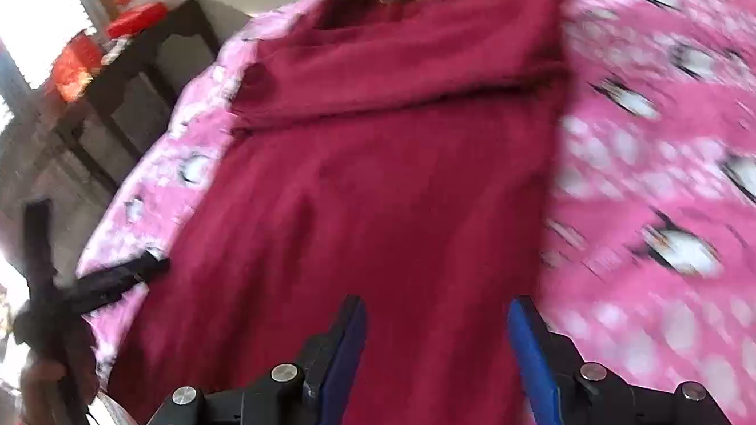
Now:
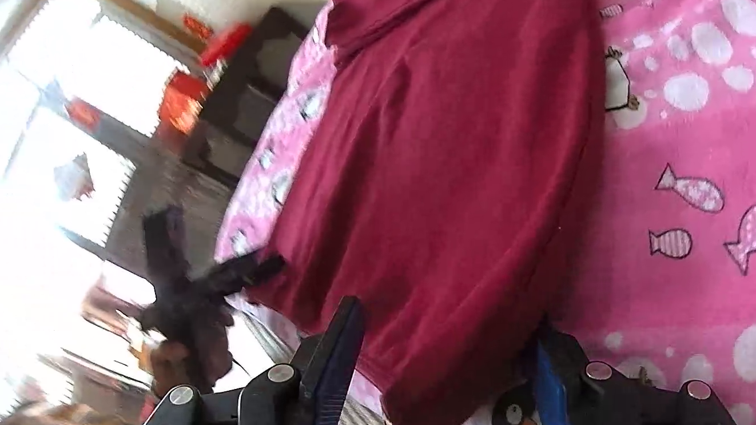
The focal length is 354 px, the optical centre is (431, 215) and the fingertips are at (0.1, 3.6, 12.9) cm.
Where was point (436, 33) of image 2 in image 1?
[355, 176]
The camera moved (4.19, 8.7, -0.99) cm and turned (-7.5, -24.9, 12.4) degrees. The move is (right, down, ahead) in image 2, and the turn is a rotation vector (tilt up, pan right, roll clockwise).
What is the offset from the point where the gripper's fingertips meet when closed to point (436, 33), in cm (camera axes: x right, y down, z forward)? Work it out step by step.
Same point in image 1: (355, 176)
Lens distortion: too large to triangulate
Depth by eye ≈ 25.4 cm
Right of the camera ≈ 0.4 cm
Down from the camera ≈ -14.4 cm
Offset = (right, down, depth) - fingertips = (0.4, -14.4, 25.4) - (0.1, 3.6, 12.9) = (0.3, -18.0, 12.5) cm
Would closing now pinch that exact spot? no
